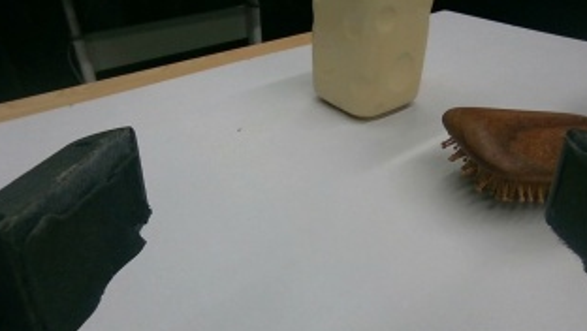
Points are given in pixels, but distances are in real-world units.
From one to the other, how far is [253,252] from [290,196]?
5.5 cm

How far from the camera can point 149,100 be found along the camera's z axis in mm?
408

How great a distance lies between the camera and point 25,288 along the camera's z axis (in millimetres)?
61

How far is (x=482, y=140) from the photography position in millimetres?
250

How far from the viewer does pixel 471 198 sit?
267mm

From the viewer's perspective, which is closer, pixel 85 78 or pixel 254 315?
pixel 254 315

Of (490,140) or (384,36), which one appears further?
(384,36)

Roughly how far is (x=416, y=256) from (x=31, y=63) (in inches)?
67.28

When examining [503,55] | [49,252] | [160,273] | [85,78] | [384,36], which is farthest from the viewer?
[85,78]

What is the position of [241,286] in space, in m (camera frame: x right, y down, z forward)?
(-0.026, 0.062, 0.213)

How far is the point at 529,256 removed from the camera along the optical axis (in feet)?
0.731

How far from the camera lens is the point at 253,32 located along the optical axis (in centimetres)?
190.2

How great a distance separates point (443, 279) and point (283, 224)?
0.097 metres

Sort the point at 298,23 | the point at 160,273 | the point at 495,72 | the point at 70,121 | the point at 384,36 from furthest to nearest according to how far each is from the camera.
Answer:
the point at 298,23, the point at 495,72, the point at 70,121, the point at 384,36, the point at 160,273

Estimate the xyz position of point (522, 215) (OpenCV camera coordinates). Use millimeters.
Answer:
(146, 32, 252)

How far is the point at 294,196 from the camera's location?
27.5cm

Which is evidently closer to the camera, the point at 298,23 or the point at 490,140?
the point at 490,140

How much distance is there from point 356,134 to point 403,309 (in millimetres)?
174

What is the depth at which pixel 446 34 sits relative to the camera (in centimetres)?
58.0

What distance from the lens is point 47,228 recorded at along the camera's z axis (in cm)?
6.4

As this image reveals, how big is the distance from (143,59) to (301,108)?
153.4 cm

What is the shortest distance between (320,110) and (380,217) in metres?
0.156

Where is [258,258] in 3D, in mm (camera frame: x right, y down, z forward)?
(-19, 51, 228)
